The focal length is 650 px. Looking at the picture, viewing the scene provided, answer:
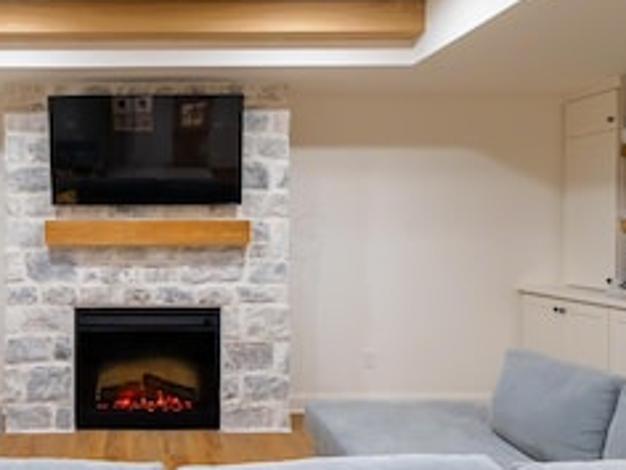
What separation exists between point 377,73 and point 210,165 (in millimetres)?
1179

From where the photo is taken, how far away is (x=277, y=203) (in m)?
4.40

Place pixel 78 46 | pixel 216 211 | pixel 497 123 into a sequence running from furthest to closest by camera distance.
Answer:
pixel 497 123
pixel 216 211
pixel 78 46

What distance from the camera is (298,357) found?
15.8 feet

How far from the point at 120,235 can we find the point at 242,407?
4.65 ft

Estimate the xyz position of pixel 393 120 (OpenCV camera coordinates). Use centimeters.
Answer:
(50, -83, 495)

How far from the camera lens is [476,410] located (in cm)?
333

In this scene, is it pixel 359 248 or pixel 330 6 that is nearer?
pixel 330 6

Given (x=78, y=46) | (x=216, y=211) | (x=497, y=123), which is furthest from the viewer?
(x=497, y=123)

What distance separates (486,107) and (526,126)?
0.32 meters

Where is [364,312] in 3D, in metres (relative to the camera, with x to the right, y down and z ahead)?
(0.30, 0.56, 4.93)

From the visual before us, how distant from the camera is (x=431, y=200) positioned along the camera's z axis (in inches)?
198

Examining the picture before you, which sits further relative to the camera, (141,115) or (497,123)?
(497,123)

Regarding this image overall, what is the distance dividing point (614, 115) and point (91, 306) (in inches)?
140

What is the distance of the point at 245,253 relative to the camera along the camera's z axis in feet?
14.3

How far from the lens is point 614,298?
14.2ft

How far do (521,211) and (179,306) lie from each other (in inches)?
102

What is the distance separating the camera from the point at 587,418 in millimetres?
2593

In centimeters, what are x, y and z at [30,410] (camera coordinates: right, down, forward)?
(-188, 117, 396)

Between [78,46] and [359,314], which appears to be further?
[359,314]

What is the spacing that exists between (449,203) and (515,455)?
2.55m

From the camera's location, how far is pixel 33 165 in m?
3.98

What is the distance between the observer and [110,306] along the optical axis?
162 inches
